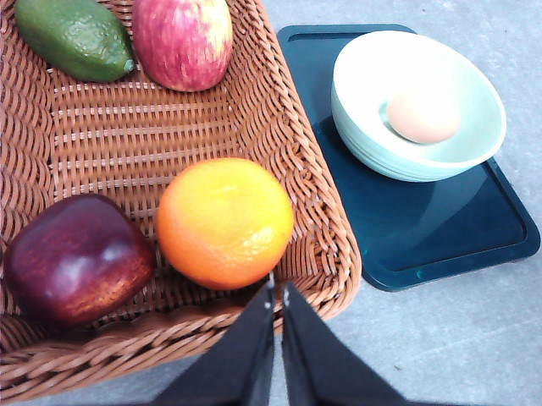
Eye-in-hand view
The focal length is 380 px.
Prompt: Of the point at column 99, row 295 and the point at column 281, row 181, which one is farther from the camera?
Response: point at column 281, row 181

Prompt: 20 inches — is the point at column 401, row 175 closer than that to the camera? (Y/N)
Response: Y

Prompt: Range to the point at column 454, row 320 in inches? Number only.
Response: 10.7

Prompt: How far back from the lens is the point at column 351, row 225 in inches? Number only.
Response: 11.5

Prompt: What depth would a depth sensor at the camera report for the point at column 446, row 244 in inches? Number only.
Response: 11.8

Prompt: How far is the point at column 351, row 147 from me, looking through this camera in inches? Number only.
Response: 12.0

